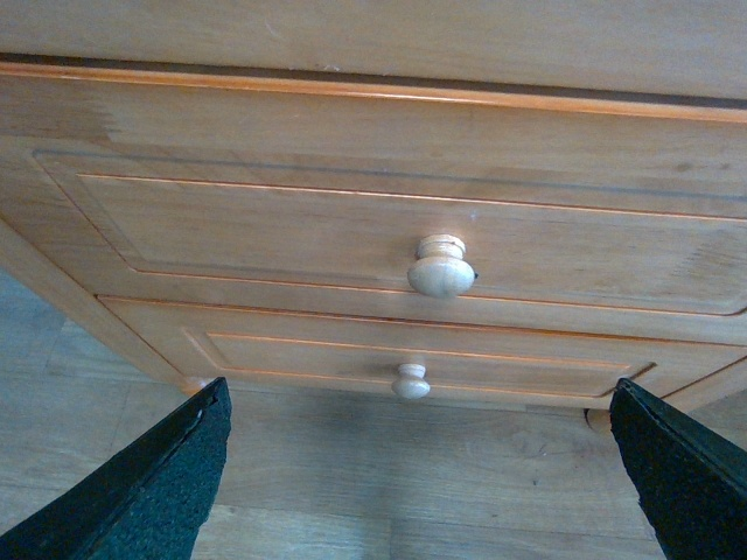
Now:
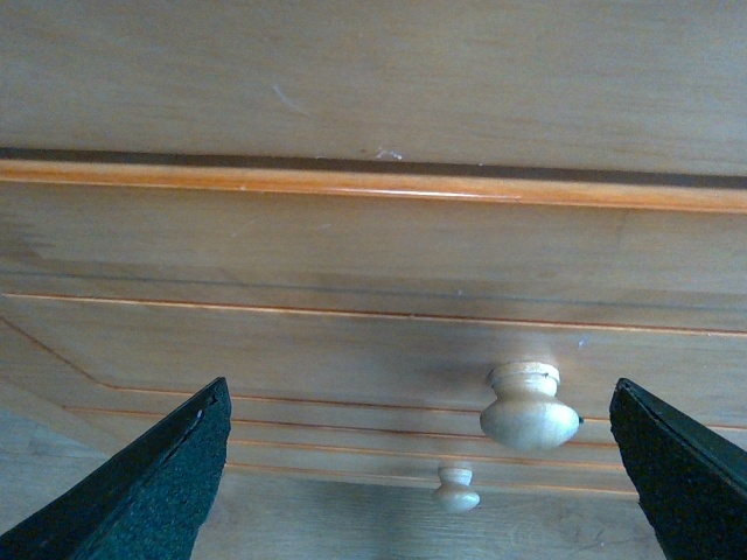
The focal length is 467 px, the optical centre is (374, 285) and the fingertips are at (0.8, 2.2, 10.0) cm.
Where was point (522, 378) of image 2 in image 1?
[436, 245]
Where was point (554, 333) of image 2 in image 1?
[453, 206]
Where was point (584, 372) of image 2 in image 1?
[482, 245]
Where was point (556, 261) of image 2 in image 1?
[440, 144]
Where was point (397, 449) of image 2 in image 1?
[364, 340]
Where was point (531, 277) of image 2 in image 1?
[427, 156]
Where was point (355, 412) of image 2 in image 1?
[328, 293]
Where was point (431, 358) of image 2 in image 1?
[375, 232]
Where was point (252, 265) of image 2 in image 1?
[251, 147]
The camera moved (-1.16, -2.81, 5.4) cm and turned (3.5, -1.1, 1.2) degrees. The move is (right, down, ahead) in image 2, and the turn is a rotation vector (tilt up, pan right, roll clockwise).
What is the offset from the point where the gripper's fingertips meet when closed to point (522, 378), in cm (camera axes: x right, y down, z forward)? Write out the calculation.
Match in image 1: (436, 245)
Lens distortion: small
With the camera's turn undone = (436, 245) rotated by (-3.5, 1.1, -1.2) degrees = (444, 272)
Parallax in y = 272 - 378 = -106 px
Pixels from centre = 272 - 285 = -13 px
Depth = (focal length * move down - pixels from centre * move ahead) / parallax = (467 * (-2.81) - (-13) * 5.4) / (-106) = (-1312.27 - (-70.2)) / (-106) = -1242.07 / (-106) = 11.7 cm
Right of the camera = (x - centre x) * depth / focal length = (522 - 374) * 11.7 / 467 = 3.7 cm
Down from the camera = (y - centre y) * depth / focal length = (378 - 285) * 11.7 / 467 = 2.3 cm
Offset = (right, down, depth) - fingertips = (3.7, 2.3, 11.7) - (0.8, 2.2, 10.0) = (2.9, 0.1, 1.7) cm
Between the fingers? maybe
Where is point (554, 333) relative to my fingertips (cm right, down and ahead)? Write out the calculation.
Match in image 1: (453, 206)
Lens distortion: small
With the camera's turn undone = (453, 206) rotated by (-3.5, 1.1, -1.2) degrees = (460, 233)
Parallax in y = 233 - 333 = -100 px
Pixels from centre = 233 - 285 = -52 px
Depth = (focal length * move down - pixels from centre * move ahead) / parallax = (467 * (-2.81) - (-52) * 5.4) / (-100) = (-1312.27 - (-280.8)) / (-100) = -1031.47 / (-100) = 10.3 cm
Right of the camera = (x - centre x) * depth / focal length = (554 - 374) * 10.3 / 467 = 4.0 cm
Down from the camera = (y - centre y) * depth / focal length = (333 - 285) * 10.3 / 467 = 1.1 cm
Offset = (right, down, depth) - fingertips = (4.0, 1.1, 10.3) - (0.8, 2.2, 10.0) = (3.2, -1.1, 0.3) cm
Between the fingers? maybe
